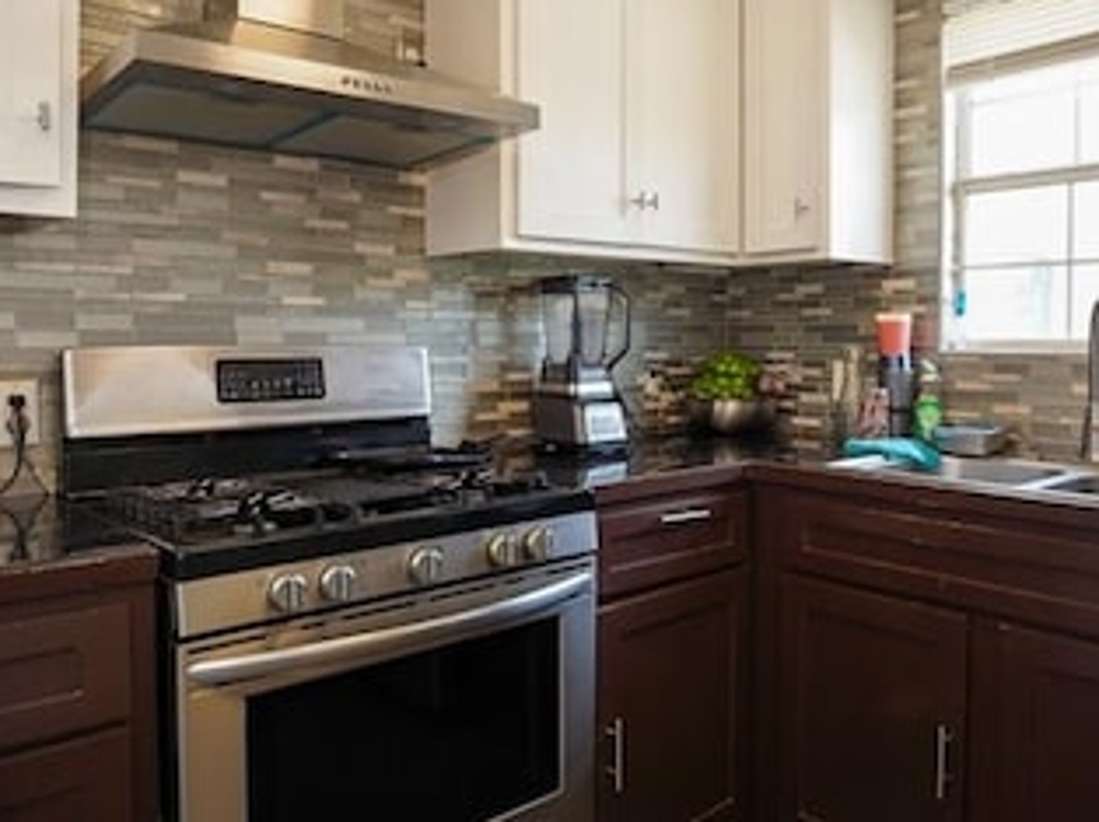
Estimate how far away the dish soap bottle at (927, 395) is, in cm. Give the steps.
Edge pixels: (930, 358), (926, 441)
Actual size ≈ 21.0 cm
Size in pixels = √((930 - 926)² + (441 - 358)²) = 83 px
Focal length ≈ 1050 px
Distance = focal length · actual size / size in pixels = 1050 · 21.0 / 83 = 265.7 cm
